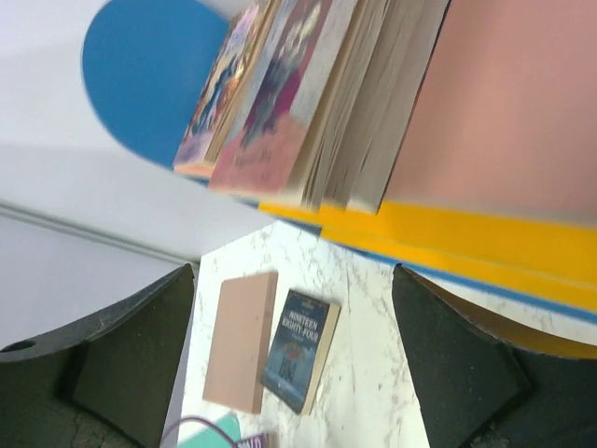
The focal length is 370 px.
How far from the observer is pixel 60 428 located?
0.067 metres

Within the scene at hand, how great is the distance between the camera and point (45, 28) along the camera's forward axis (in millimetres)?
484

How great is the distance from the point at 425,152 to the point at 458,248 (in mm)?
132

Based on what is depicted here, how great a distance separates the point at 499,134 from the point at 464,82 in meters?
0.039

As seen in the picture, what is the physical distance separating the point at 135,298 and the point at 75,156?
0.739m

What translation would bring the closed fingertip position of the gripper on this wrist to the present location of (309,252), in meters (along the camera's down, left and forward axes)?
(0.041, -0.030, 0.672)

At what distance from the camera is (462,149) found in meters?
0.171

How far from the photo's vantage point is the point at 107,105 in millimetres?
390

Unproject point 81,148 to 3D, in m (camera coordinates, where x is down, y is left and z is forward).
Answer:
(-0.147, 0.415, 0.697)

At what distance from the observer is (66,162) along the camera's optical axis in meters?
0.737

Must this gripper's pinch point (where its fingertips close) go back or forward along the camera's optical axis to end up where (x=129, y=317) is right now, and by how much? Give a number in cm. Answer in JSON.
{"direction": "back", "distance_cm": 5.5}

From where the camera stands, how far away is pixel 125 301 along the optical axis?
0.108 m

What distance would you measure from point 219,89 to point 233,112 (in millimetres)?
67

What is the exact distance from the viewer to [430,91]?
0.640 ft

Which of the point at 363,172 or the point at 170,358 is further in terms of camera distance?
the point at 363,172

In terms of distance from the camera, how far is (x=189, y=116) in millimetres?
443

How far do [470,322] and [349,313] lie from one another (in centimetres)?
61.8

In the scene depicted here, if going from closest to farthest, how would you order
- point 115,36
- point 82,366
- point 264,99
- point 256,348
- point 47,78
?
1. point 82,366
2. point 264,99
3. point 115,36
4. point 47,78
5. point 256,348

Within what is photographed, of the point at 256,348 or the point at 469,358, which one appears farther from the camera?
the point at 256,348

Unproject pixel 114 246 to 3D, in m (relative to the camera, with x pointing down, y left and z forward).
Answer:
(0.062, 0.522, 1.036)

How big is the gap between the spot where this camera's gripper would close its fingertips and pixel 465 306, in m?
0.068

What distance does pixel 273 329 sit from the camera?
0.822m

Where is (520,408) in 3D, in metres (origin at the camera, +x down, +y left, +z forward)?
(0.033, -0.041, 0.065)

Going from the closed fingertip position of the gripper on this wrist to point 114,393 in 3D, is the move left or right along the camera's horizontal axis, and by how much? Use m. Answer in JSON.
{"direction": "left", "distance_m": 0.041}

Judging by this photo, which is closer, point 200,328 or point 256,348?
point 256,348

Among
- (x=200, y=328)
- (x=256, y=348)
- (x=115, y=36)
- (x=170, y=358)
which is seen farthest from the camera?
(x=200, y=328)

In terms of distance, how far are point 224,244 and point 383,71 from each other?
95.7cm
